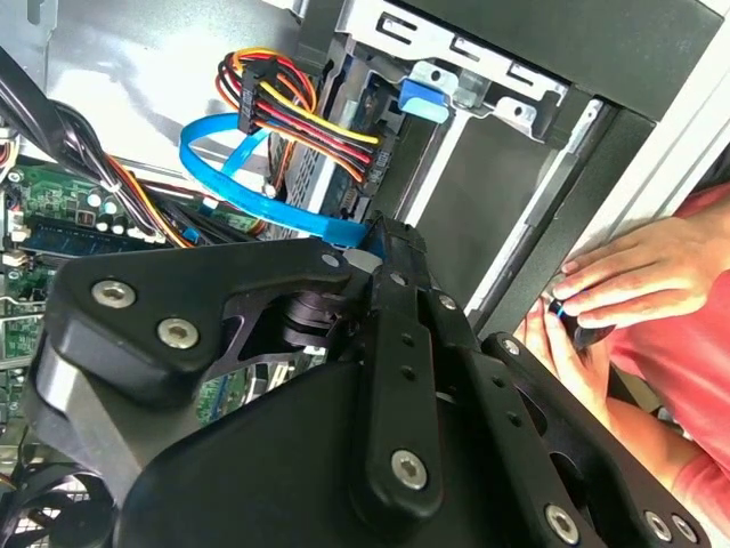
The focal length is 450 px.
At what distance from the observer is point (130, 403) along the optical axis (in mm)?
67

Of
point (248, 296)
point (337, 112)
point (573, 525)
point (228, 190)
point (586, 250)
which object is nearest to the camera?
point (573, 525)

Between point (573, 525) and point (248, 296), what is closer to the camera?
point (573, 525)

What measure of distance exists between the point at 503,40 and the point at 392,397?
4.52 inches

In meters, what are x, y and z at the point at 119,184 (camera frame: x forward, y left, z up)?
(0.227, 0.123, 0.044)

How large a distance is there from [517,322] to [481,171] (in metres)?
0.085

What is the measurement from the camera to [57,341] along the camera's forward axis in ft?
0.218

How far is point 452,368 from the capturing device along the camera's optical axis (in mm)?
99

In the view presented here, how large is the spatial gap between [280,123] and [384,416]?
4.65 inches

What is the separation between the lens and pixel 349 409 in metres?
0.078

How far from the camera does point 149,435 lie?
2.52 inches

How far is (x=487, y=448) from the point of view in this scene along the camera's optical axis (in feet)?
0.255

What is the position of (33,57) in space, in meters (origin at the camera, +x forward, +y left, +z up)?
(0.202, 0.149, 0.097)

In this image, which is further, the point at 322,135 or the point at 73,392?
the point at 322,135

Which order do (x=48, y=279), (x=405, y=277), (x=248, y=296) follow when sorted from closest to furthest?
(x=248, y=296) → (x=405, y=277) → (x=48, y=279)

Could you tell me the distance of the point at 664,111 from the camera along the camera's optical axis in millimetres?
159

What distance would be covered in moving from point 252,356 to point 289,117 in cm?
8.8

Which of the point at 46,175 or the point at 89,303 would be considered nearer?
the point at 89,303

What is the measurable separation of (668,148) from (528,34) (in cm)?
33.8

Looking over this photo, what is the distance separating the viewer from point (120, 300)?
0.232ft

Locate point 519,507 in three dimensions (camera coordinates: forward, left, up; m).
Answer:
(0.065, -0.023, -0.034)

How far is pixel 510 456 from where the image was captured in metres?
0.073

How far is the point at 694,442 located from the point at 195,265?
0.760 m
